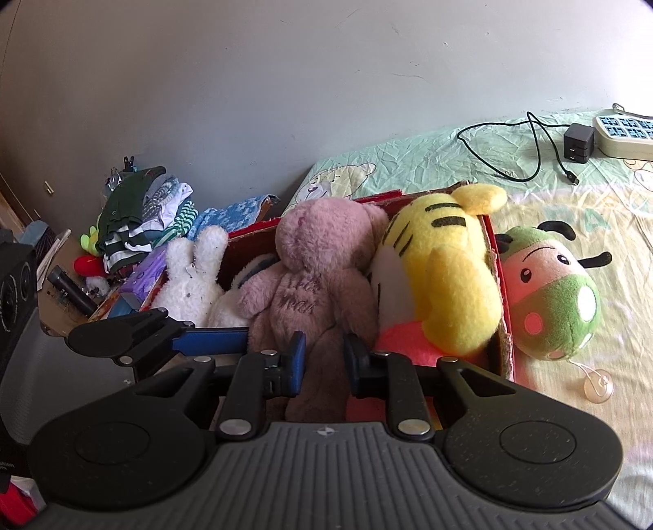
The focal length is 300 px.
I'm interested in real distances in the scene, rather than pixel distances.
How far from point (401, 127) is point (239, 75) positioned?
1.205ft

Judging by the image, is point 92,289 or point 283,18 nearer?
point 283,18

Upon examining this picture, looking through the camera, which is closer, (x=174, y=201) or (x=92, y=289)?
(x=174, y=201)

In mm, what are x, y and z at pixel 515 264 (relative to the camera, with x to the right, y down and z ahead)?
(142, 0, 200)

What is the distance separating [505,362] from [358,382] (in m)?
0.057

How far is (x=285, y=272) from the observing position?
193 mm

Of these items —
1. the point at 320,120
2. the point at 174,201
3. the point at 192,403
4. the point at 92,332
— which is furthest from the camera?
the point at 174,201

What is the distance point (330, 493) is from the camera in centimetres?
3.8

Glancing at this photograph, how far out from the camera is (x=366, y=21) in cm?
41.6

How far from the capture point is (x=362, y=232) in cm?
17.4

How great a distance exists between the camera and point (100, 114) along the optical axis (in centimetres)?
69.2

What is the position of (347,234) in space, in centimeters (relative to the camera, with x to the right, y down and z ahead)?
(1.1, -1.7, 17.1)

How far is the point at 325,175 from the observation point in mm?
588

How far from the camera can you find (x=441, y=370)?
3.31 inches

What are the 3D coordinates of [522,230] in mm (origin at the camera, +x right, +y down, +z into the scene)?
(165, -29, 219)

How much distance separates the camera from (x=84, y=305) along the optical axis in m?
0.734

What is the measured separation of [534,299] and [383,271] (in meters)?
0.112

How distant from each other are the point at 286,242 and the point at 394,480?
148 mm

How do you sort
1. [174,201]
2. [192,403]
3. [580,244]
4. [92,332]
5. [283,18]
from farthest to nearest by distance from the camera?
[174,201] > [283,18] > [580,244] > [92,332] > [192,403]

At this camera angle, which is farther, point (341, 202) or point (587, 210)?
point (587, 210)

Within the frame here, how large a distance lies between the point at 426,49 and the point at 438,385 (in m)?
0.565

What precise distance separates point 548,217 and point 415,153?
0.942ft

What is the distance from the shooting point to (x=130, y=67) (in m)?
0.560
